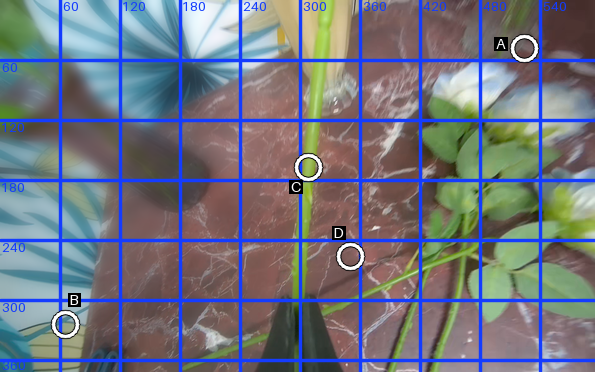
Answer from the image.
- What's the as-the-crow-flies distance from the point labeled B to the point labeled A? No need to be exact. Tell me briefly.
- Somewhere around 86 centimetres.
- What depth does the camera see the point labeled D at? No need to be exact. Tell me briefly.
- 27 centimetres.
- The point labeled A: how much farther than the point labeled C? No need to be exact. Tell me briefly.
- Approximately 24 centimetres.
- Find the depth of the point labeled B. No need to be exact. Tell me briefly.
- Roughly 36 centimetres from the viewpoint.
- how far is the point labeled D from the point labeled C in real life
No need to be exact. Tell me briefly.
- Somewhere around 22 centimetres.
